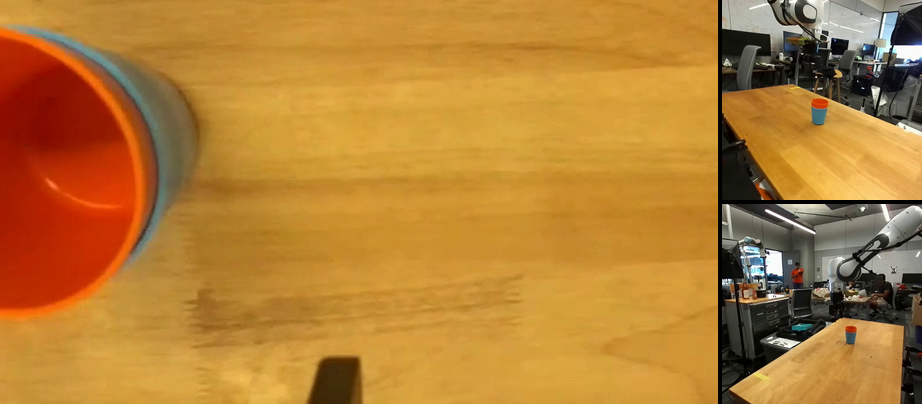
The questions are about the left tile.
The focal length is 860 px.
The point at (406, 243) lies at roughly 341 mm from the camera.
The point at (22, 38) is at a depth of 236 mm.
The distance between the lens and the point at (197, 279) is 350 mm.
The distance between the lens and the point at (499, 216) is 336 mm.
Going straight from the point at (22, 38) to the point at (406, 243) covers 158 mm.
